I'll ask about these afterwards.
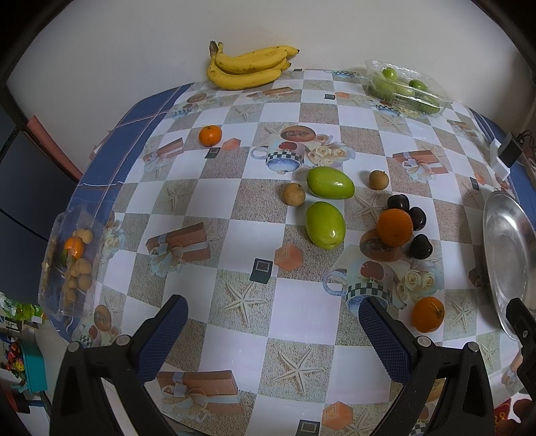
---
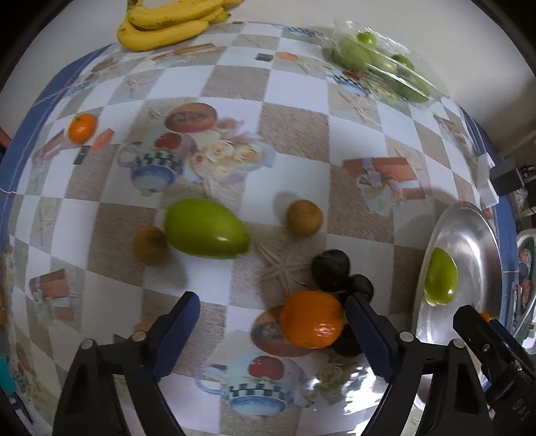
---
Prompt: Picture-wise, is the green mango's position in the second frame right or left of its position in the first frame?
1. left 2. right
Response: 1

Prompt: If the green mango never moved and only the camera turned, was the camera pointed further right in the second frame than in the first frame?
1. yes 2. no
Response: 1

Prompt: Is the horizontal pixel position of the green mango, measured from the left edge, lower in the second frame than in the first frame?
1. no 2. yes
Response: 2

